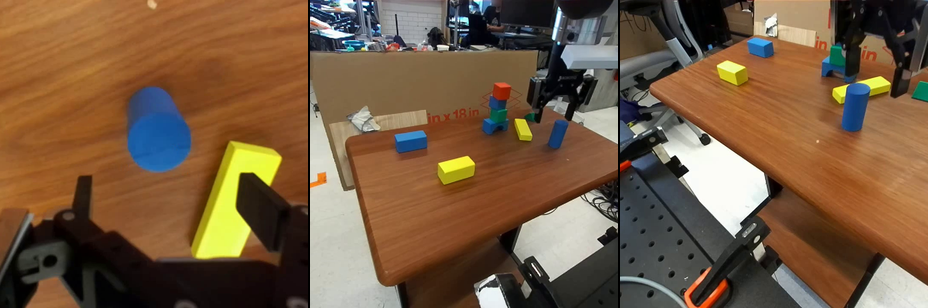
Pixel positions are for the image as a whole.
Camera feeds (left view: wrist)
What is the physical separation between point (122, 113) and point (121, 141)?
21 millimetres

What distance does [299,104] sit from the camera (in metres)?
0.23

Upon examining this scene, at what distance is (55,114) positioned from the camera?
0.692 ft

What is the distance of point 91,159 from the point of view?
227 mm

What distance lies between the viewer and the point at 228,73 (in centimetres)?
21.5

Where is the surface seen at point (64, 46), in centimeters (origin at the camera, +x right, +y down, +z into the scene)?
(-5.7, -6.9, 19.5)

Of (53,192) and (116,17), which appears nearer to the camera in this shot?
(116,17)

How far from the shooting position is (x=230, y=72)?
21.5 centimetres

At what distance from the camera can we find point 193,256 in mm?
269

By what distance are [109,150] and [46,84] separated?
0.06m

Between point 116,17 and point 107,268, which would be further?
point 116,17

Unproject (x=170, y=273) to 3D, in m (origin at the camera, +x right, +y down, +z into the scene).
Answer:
(0.004, 0.030, 0.080)

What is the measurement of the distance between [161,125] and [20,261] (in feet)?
0.34

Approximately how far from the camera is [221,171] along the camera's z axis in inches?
9.43

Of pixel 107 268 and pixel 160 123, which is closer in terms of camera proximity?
pixel 107 268

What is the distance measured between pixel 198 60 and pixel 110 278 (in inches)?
6.41

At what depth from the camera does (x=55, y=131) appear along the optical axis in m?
0.22
